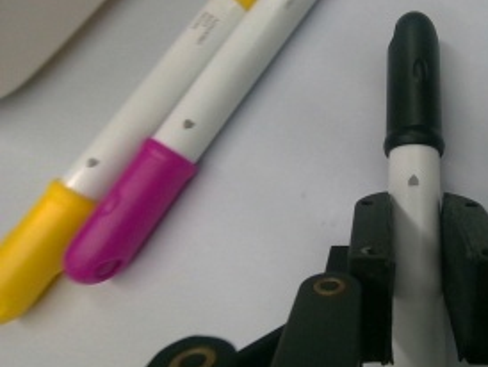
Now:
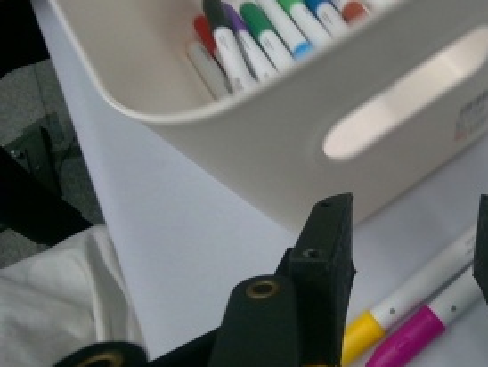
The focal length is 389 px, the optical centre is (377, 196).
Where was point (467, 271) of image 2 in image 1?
[208, 68]
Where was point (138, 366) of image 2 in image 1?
on the gripper
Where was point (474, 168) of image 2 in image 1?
out of view
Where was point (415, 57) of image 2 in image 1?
out of view
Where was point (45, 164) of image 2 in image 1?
out of view
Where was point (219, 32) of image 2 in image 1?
out of view
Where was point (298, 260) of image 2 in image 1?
on the gripper
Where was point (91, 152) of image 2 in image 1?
out of view
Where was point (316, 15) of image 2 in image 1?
out of view
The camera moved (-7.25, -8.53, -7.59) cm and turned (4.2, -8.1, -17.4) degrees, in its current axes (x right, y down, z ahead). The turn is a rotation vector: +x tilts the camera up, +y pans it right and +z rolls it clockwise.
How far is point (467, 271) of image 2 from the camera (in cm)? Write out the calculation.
Same point in image 1: (208, 68)
Lens distortion: small
Corrected for the turn = (208, 68) rotated by (-4.2, 8.1, 17.4) degrees = (310, 70)
Disparity in y = 70 − 271 = -201 px
Pixels from centre = 70 − 196 = -126 px
Depth = (focal length × move down − pixels from centre × move ahead) ÷ disparity = (389 × (-8.53) − (-126) × (-7.59)) ÷ (-201) = (-3318.17 − 956.34) ÷ (-201) = -4274.51 ÷ (-201) = 21.3 cm
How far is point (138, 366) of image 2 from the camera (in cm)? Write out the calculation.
Same point in image 1: it moves with the camera, so can't triangulate
Estimated depth ≈ 5.5 cm
